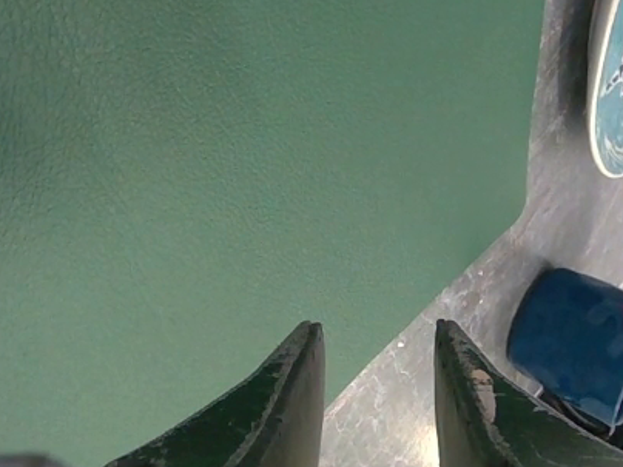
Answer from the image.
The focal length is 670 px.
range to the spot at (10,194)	163 mm
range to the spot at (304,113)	222 mm
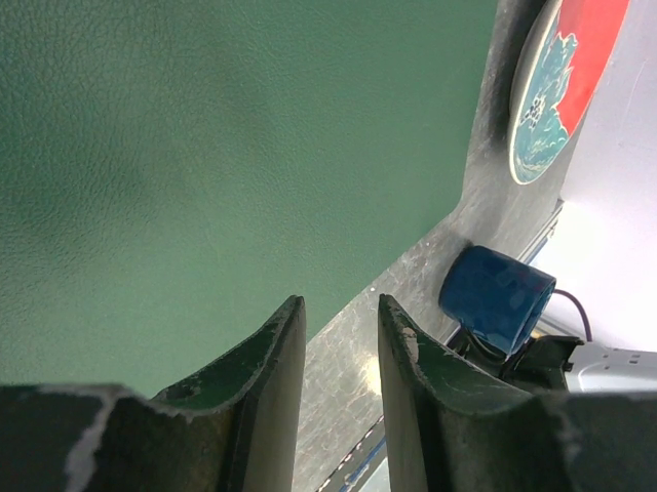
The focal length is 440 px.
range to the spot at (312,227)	237 mm
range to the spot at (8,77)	114 mm
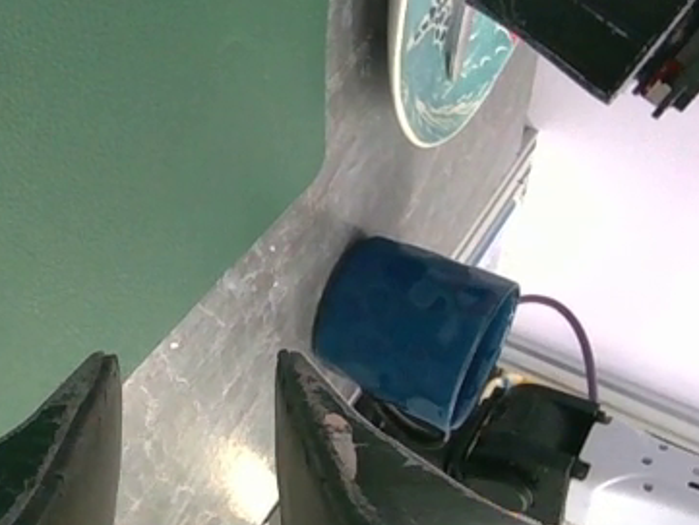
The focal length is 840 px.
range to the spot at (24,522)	72 mm
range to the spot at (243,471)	454 mm
